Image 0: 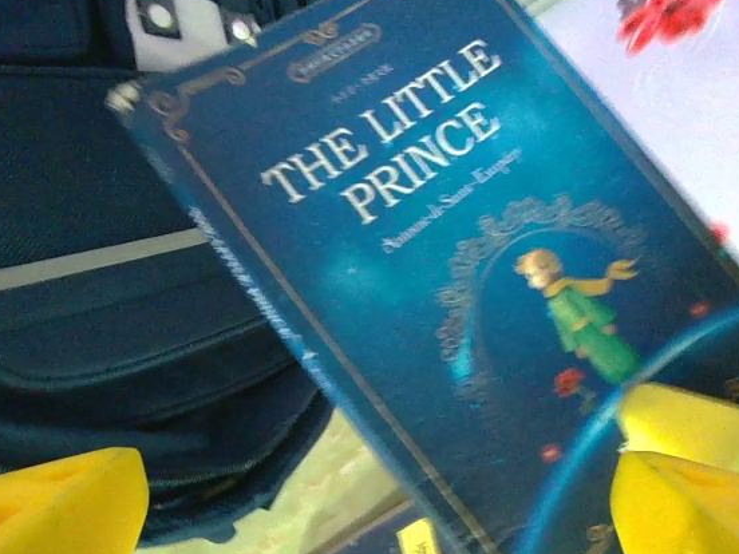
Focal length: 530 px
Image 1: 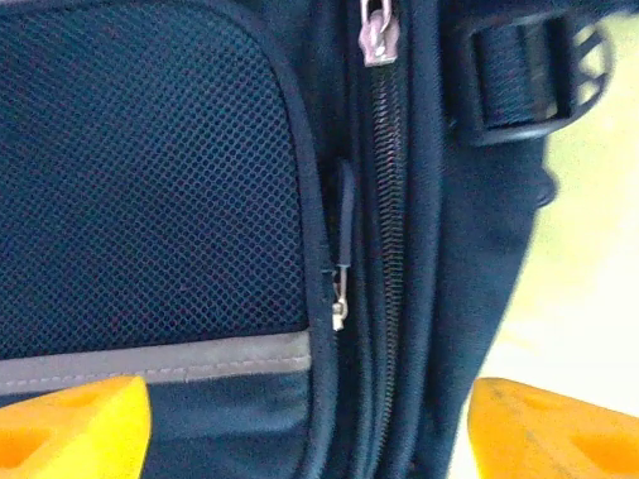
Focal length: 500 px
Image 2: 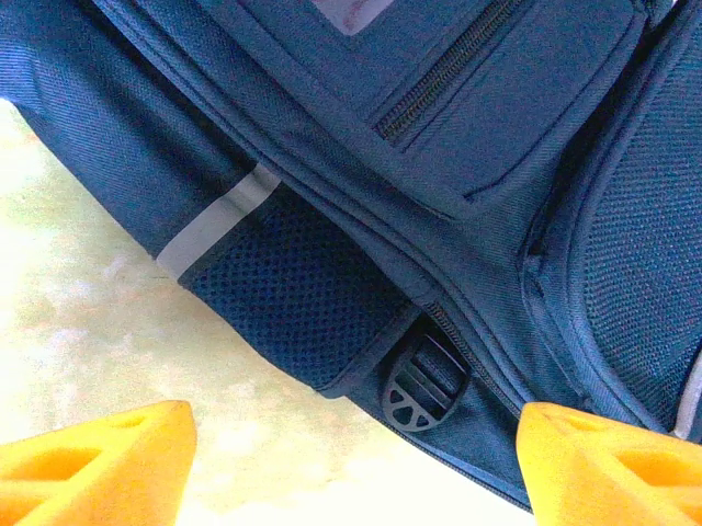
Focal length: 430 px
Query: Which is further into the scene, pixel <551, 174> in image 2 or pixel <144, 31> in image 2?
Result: pixel <551, 174> in image 2
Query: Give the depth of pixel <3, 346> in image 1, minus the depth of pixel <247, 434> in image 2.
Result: -1.7 inches
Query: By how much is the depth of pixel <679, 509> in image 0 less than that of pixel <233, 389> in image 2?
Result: 3.9 inches
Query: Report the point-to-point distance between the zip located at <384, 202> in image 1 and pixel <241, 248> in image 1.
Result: 1.5 inches
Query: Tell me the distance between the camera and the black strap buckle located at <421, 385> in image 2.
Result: 6.5 inches
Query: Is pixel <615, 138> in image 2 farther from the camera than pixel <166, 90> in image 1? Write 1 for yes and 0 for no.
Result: 1
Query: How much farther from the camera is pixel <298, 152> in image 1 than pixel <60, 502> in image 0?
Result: 1.9 inches
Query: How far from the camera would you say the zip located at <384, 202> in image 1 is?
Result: 5.1 inches
